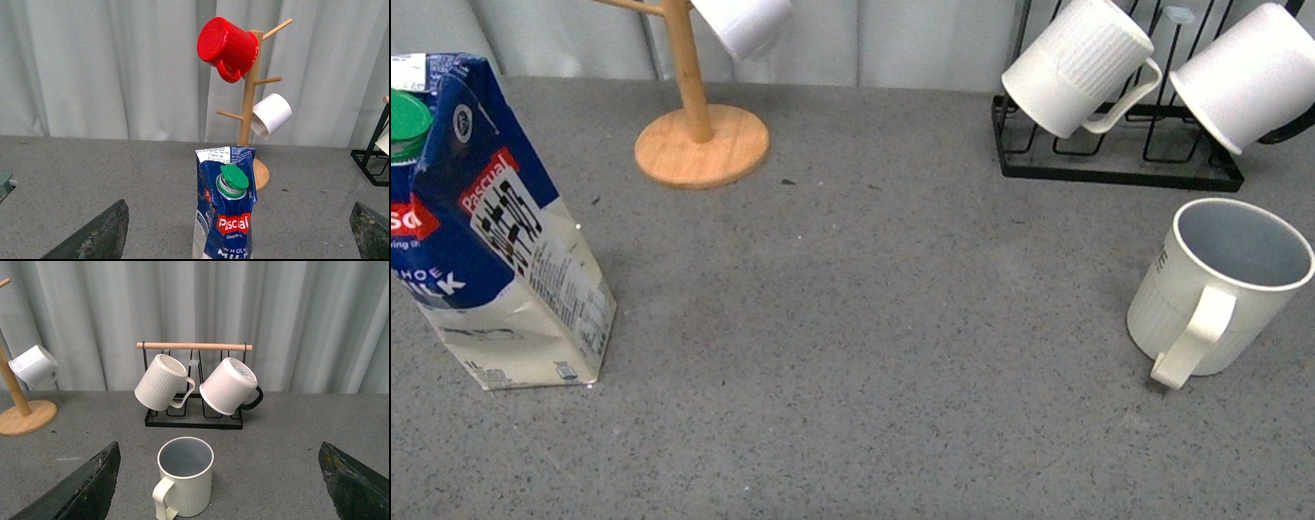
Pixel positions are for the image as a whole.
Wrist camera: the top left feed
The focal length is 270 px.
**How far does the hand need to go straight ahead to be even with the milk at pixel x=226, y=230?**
4.2 in or so.

